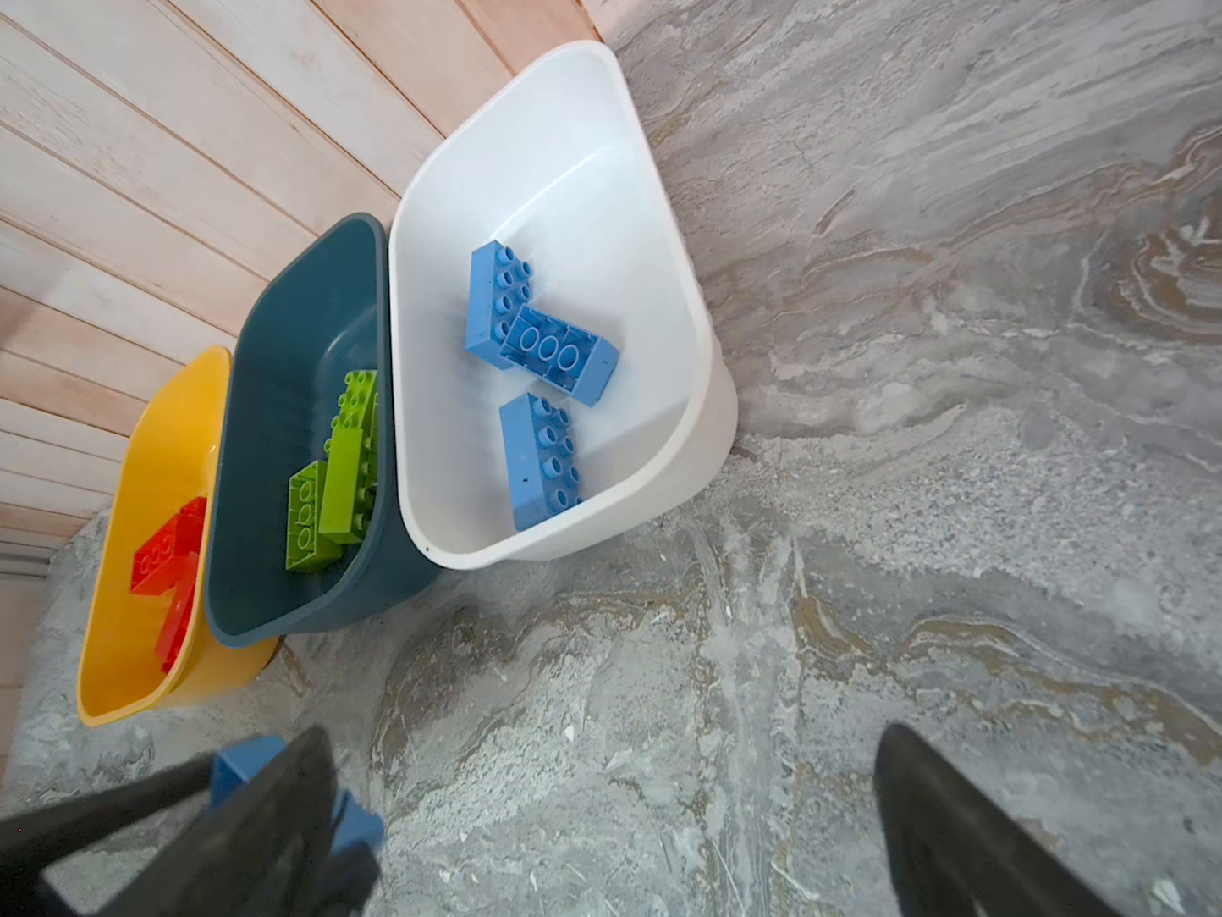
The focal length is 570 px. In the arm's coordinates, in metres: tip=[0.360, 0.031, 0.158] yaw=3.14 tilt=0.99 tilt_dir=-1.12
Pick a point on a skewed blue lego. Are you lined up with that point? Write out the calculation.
Skewed blue lego: at (542, 473)
Going straight down, the gripper lands at: (832, 722)
Error right in the picture ≈ -0.108 m
Error up in the picture ≈ 0.098 m
Picture right, in the arm's axes = (cos(yaw), sin(yaw)) = (cos(3.14), sin(3.14)) = (-1.000, 0.002)
Picture up, in the arm's axes = (-sin(yaw), cos(yaw)) = (-0.002, -1.000)
Move = error right · picture right + error up · picture up = -0.108 · (-1.000, 0.002) + 0.098 · (-0.002, -1.000) = (0.108, -0.098) m
Goal = tip + move = (0.360, 0.031) + (0.108, -0.098) = (0.468, -0.067) m
Length of the move = √(0.108² + (-0.098)²) = 0.146 m
Lined up (within 0.02 m)? 0.146 ≥ 0.02, so no
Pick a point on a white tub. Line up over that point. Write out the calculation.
White tub: at (542, 177)
Going straight down, the gripper lands at: (832, 722)
Error right in the picture ≈ -0.130 m
Error up in the picture ≈ 0.291 m
Picture right, in the arm's axes = (cos(yaw), sin(yaw)) = (cos(3.14), sin(3.14)) = (-1.000, 0.002)
Picture up, in the arm's axes = (-sin(yaw), cos(yaw)) = (-0.002, -1.000)
Move = error right · picture right + error up · picture up = -0.130 · (-1.000, 0.002) + 0.291 · (-0.002, -1.000) = (0.129, -0.291) m
Goal = tip + move = (0.360, 0.031) + (0.129, -0.291) = (0.489, -0.260) m
Length of the move = √(0.129² + (-0.291)²) = 0.318 m
Lined up before moving (within 0.02 m)? 0.318 ≥ 0.02, so no
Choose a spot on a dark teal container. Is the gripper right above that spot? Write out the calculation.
Dark teal container: at (316, 332)
Going straight down, the gripper lands at: (832, 722)
Error right in the picture ≈ -0.348 m
Error up in the picture ≈ 0.250 m
Picture right, in the arm's axes = (cos(yaw), sin(yaw)) = (cos(3.14), sin(3.14)) = (-1.000, 0.002)
Picture up, in the arm's axes = (-sin(yaw), cos(yaw)) = (-0.002, -1.000)
Move = error right · picture right + error up · picture up = -0.348 · (-1.000, 0.002) + 0.250 · (-0.002, -1.000) = (0.347, -0.251) m
Goal = tip + move = (0.360, 0.031) + (0.347, -0.251) = (0.707, -0.220) m
Length of the move = √(0.347² + (-0.251)²) = 0.428 m
Lined up (within 0.02 m)? 0.428 ≥ 0.02, so no
